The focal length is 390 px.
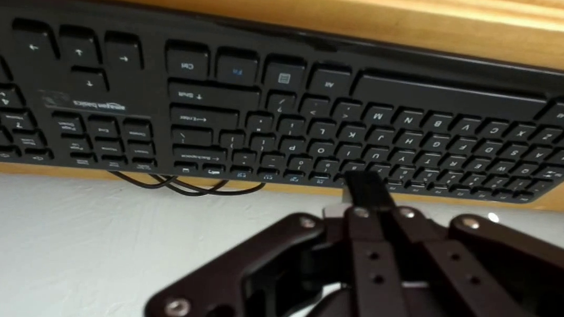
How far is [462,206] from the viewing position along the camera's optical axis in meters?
0.393

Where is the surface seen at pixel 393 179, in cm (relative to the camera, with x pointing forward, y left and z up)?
(28.6, -8.3, -1.5)

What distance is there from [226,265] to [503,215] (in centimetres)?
39.3

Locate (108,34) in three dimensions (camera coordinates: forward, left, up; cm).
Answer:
(17.7, 7.9, 5.7)

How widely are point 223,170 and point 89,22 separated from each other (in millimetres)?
125

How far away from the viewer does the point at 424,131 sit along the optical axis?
0.240 m

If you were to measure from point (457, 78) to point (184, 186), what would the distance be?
22.5 cm

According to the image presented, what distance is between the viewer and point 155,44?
0.182m

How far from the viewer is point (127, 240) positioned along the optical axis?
1.178 ft

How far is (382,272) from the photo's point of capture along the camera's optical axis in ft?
0.298

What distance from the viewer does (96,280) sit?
34.1 centimetres

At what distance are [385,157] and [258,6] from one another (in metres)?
0.135

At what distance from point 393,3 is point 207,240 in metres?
0.274

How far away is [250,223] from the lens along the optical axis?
1.263 feet

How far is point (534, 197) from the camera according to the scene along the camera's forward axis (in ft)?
1.017

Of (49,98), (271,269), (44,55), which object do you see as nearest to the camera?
(271,269)

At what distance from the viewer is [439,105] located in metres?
0.215

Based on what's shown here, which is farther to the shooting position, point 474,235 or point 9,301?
point 9,301

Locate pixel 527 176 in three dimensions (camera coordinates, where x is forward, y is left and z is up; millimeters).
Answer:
(286, -183, -14)

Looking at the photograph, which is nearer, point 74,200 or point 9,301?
point 9,301

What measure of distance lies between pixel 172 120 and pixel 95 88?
0.137 ft

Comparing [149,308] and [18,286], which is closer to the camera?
[149,308]

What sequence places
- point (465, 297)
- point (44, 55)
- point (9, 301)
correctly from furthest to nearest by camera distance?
point (9, 301)
point (44, 55)
point (465, 297)
